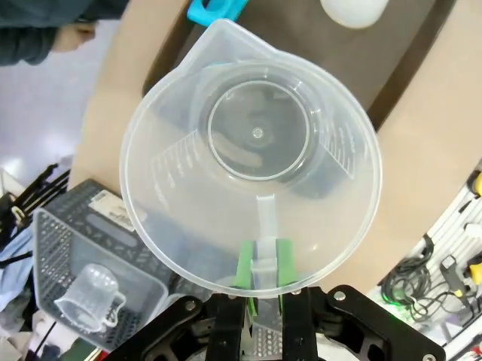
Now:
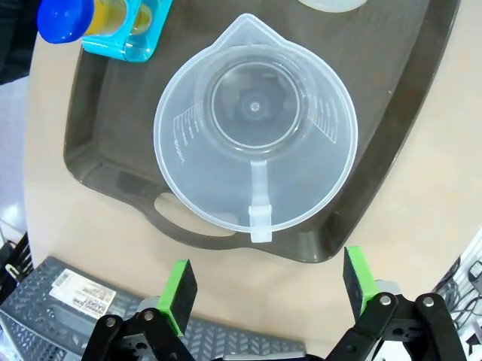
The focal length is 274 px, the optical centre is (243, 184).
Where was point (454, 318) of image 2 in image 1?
[424, 305]
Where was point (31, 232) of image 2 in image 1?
[78, 156]
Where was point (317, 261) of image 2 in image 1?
[315, 197]
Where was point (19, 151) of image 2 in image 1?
[37, 105]
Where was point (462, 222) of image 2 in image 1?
[431, 197]
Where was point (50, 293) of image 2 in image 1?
[89, 205]
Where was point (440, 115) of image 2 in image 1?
[417, 108]
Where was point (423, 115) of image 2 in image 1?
[404, 105]
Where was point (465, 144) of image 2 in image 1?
[436, 134]
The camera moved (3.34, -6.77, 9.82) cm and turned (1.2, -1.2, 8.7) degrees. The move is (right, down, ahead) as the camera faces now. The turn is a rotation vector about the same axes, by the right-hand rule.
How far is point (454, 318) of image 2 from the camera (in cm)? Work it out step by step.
Same point in image 1: (424, 305)
Lens distortion: too large to triangulate
Depth ≈ 49.1 cm
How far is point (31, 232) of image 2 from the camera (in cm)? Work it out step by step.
Same point in image 1: (78, 156)
Lens distortion: too large to triangulate
Depth ≈ 30.9 cm
